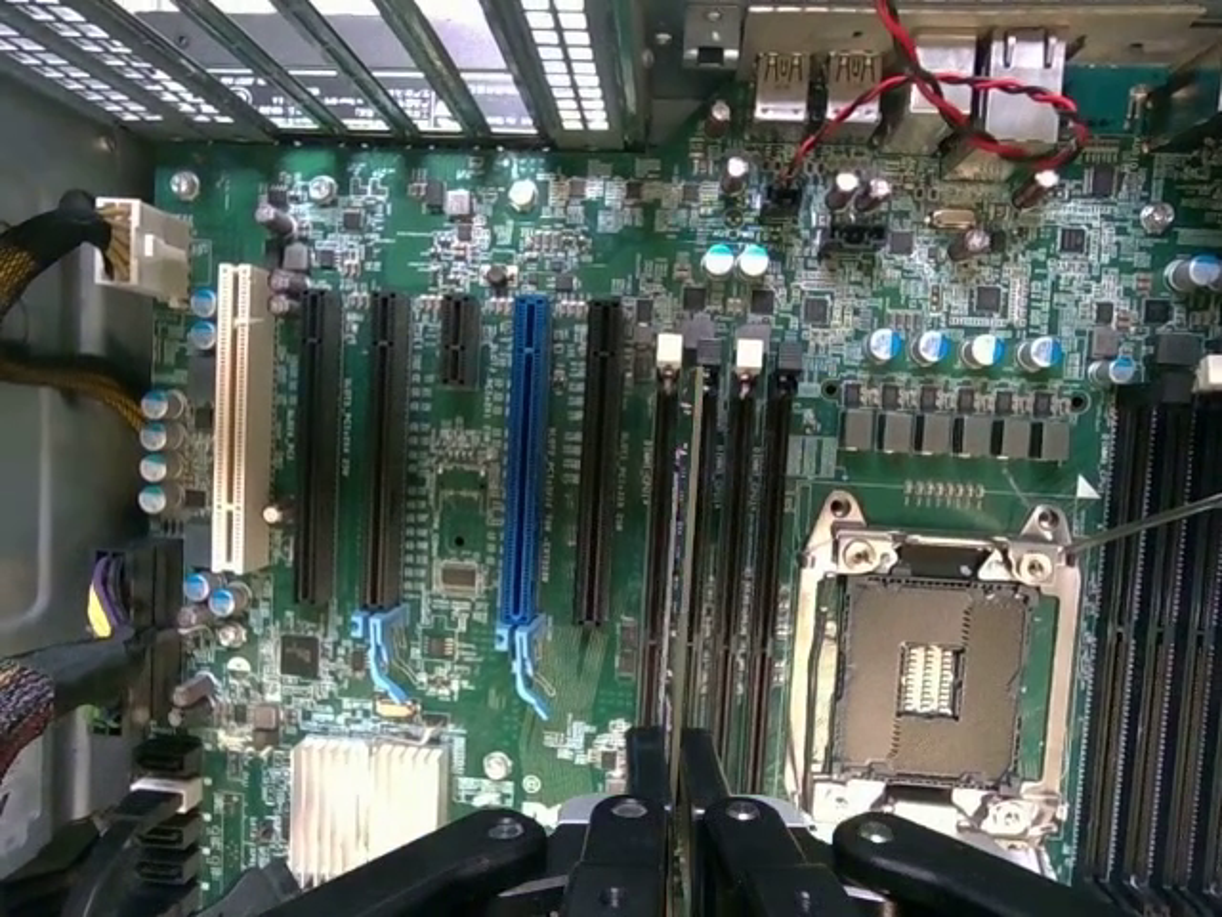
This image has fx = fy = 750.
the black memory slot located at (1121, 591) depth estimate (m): 0.202
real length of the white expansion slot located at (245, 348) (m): 0.084
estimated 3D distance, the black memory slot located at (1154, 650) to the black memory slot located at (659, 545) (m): 0.136
